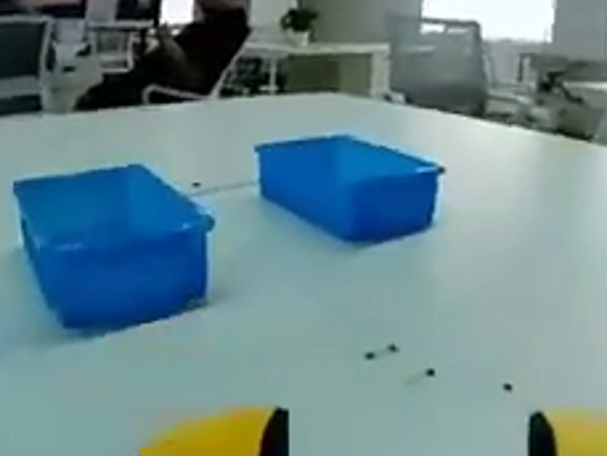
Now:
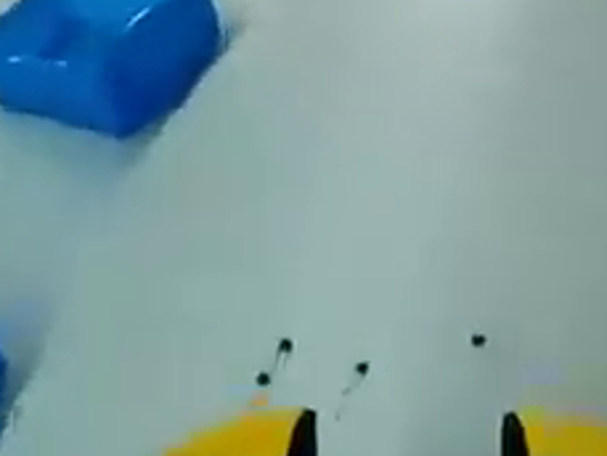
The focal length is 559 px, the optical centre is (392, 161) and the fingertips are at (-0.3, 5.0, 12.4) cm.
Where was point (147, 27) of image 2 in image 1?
[391, 183]
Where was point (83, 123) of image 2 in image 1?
[321, 223]
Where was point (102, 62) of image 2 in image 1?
[353, 189]
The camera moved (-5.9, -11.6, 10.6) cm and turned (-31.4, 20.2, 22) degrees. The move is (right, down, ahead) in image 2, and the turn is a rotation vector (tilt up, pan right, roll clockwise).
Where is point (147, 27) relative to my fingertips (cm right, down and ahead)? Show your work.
Same point in image 1: (391, 183)
Lens distortion: too large to triangulate
Estimated depth ≈ 28.6 cm
Right of the camera ≈ -13.8 cm
Down from the camera ≈ -7.5 cm
From the fingertips = (right, down, depth) − fingertips = (-13.8, -7.5, 28.6) − (-0.3, 5.0, 12.4) = (-13.5, -12.5, 16.2) cm
Between the fingers? no
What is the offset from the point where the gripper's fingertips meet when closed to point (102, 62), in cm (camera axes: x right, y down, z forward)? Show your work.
Same point in image 1: (353, 189)
Lens distortion: too large to triangulate
Estimated depth ≈ 26.1 cm
Right of the camera ≈ -15.2 cm
Down from the camera ≈ -5.2 cm
From the fingertips = (right, down, depth) − fingertips = (-15.2, -5.2, 26.1) − (-0.3, 5.0, 12.4) = (-14.9, -10.2, 13.7) cm
Between the fingers? no
